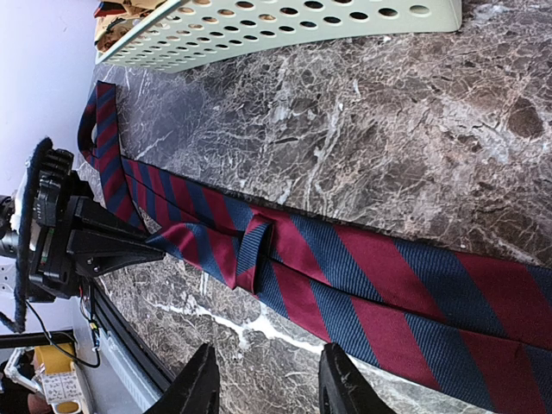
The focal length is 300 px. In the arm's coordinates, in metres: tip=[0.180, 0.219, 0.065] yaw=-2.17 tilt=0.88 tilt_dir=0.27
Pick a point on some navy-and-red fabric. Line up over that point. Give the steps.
Navy-and-red fabric: pixel (454, 323)
Spot straight below the gripper: (342, 321)
Offset right in the image ~ 0.053 m
Offset up in the image ~ 0.005 m
Image right, in the arm's axes = (cos(yaw), sin(yaw)) = (cos(-2.17), sin(-2.17)) = (-0.564, -0.826)
Image up, in the arm's axes = (-sin(yaw), cos(yaw)) = (0.826, -0.564)
Move = offset right * image right + offset up * image up = 0.053 * (-0.564, -0.826) + 0.005 * (0.826, -0.564) = (-0.026, -0.047) m
Goal = tip + move = (0.180, 0.219) + (-0.026, -0.047) = (0.154, 0.172) m
Length of the move = sqrt((-0.026)**2 + (-0.047)**2) = 0.054 m
Lined up already (within 0.02 m)? 0.054 >= 0.02, so no
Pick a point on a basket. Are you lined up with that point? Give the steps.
Basket: pixel (188, 34)
Spot straight below the gripper: (342, 321)
Offset right in the image ~ -0.076 m
Offset up in the image ~ 0.168 m
Image right, in the arm's axes = (cos(yaw), sin(yaw)) = (cos(-2.17), sin(-2.17)) = (-0.564, -0.826)
Image up, in the arm's axes = (-sin(yaw), cos(yaw)) = (0.826, -0.564)
Move = offset right * image right + offset up * image up = -0.076 * (-0.564, -0.826) + 0.168 * (0.826, -0.564) = (0.182, -0.032) m
Goal = tip + move = (0.180, 0.219) + (0.182, -0.032) = (0.362, 0.187) m
Length of the move = sqrt(0.182**2 + (-0.032)**2) = 0.185 m
Lined up (within 0.02 m)? 0.185 >= 0.02, so no
